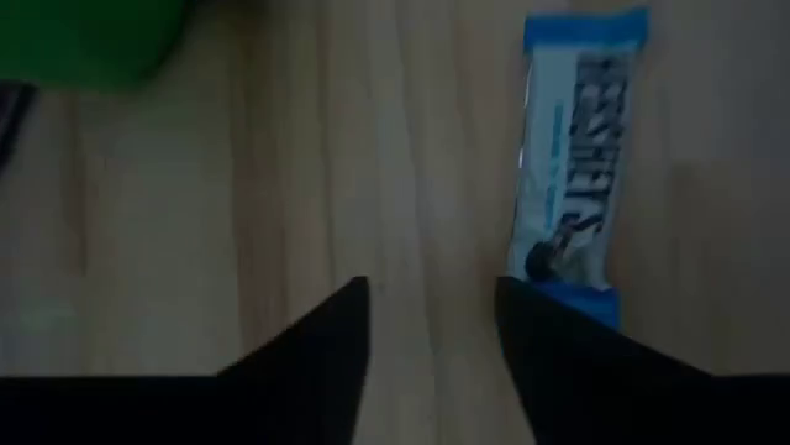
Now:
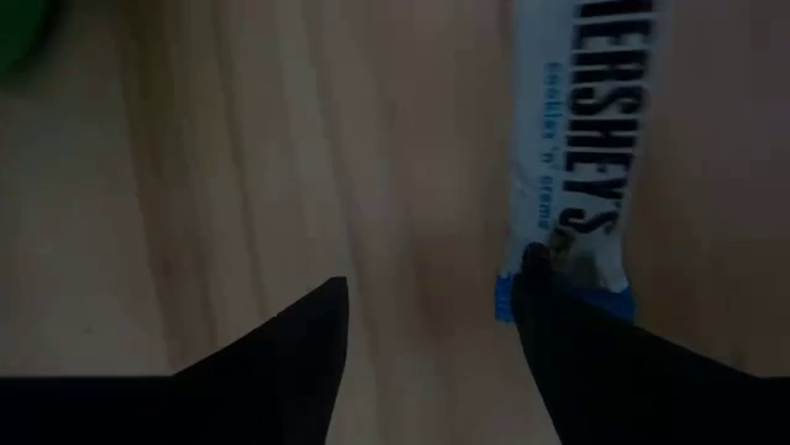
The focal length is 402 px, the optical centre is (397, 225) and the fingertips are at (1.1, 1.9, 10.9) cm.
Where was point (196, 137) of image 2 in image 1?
[291, 142]
